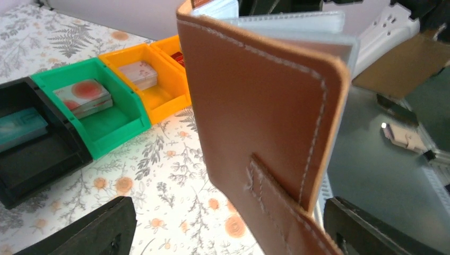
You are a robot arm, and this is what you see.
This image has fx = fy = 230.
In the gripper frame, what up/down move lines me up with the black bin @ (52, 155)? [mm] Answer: Move 141 mm down.
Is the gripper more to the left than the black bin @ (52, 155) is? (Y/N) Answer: N.
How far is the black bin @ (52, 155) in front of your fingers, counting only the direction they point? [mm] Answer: Still 264 mm.
